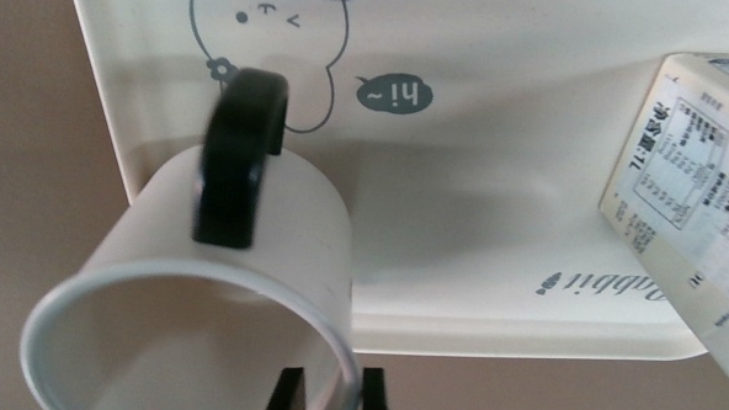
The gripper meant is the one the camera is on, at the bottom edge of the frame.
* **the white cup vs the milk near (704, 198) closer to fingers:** The white cup.
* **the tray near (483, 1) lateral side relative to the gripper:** Right.
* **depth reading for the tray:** 16 centimeters.
